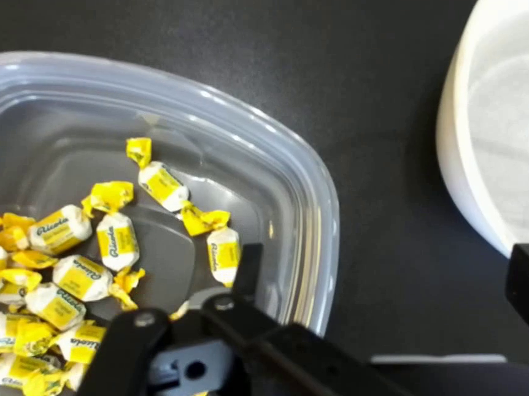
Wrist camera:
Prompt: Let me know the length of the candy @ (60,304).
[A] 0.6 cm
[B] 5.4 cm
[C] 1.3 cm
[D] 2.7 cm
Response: [D]

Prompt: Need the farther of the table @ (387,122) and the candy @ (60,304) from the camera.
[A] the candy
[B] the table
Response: [B]

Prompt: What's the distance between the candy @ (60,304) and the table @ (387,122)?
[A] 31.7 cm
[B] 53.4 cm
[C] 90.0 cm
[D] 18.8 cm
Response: [D]

